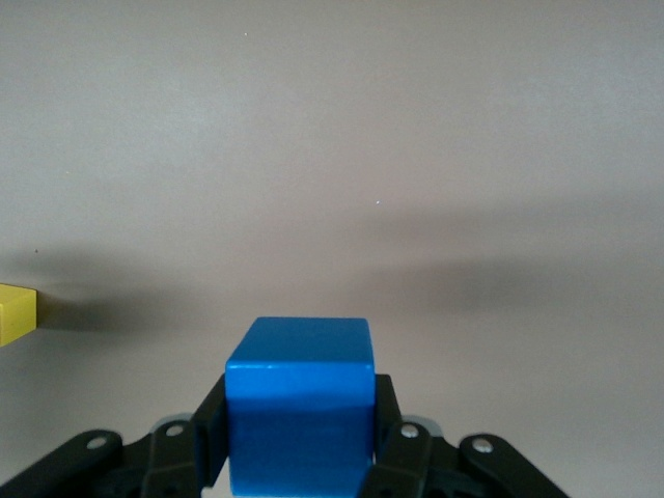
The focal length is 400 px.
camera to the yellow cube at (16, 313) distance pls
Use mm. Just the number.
431
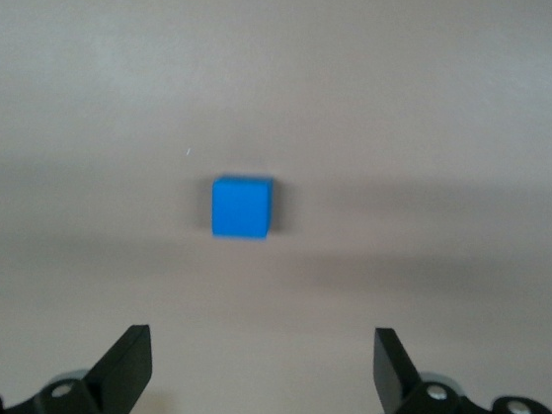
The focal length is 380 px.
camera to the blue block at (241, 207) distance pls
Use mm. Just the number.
335
